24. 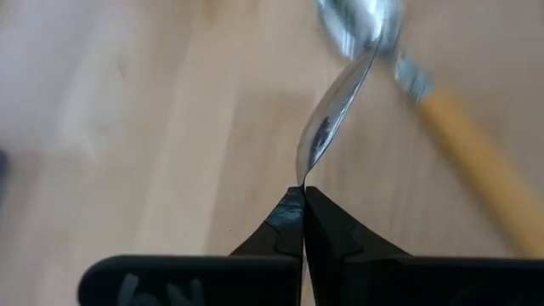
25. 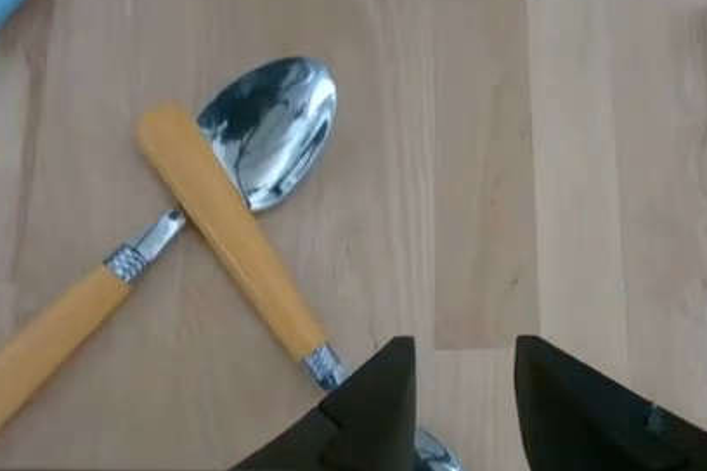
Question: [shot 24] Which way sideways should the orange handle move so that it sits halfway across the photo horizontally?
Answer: Left.

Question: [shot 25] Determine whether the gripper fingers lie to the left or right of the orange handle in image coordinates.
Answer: Right.

